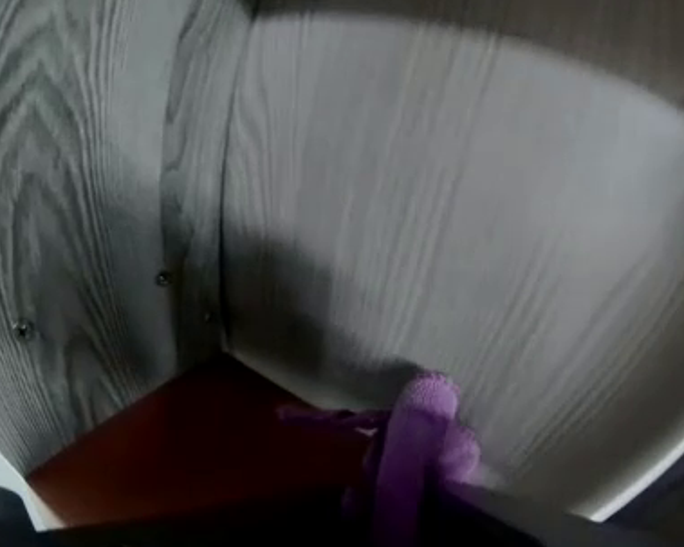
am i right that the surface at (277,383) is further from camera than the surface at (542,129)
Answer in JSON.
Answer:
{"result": true}
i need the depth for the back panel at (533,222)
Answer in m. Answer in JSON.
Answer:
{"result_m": 0.075}
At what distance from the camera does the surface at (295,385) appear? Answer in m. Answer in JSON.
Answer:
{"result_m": 0.154}
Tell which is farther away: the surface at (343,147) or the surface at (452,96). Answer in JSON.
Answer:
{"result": "surface at (343,147)"}
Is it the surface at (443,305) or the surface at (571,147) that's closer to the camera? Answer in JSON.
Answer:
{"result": "surface at (571,147)"}
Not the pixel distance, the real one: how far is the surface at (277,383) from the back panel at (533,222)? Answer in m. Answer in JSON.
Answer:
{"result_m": 0.159}
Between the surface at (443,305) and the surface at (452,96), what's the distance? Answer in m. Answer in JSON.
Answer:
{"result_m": 0.073}
